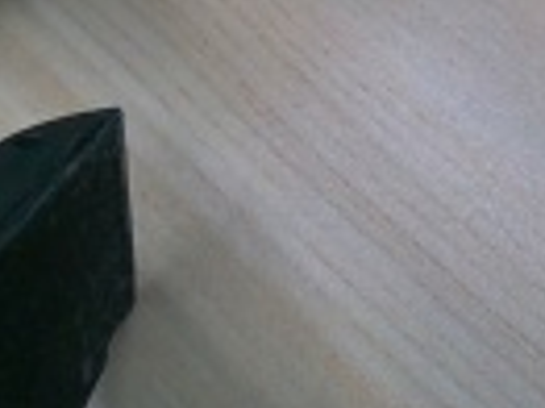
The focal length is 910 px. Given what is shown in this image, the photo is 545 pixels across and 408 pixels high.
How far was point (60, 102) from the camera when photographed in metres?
0.12

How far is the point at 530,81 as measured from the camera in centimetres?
11.3

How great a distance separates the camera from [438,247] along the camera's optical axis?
0.353ft

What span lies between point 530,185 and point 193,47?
0.05 metres

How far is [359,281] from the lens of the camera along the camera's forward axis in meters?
0.11

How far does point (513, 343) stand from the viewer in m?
0.10

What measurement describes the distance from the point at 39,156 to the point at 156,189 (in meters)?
0.04

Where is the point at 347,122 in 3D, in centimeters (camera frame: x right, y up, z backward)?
(1.0, 1.0, -11.5)

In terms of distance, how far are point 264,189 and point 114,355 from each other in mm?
25

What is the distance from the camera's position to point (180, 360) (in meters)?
0.11

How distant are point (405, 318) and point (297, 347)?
0.042ft

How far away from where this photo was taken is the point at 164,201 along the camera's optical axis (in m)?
0.12

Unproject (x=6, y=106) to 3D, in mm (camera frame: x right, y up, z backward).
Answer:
(-34, 13, -123)

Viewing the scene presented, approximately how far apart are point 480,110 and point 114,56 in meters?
0.05

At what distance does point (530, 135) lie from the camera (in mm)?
111

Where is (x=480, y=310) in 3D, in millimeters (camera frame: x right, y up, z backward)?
(24, -12, -104)

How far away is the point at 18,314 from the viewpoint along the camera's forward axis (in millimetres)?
72
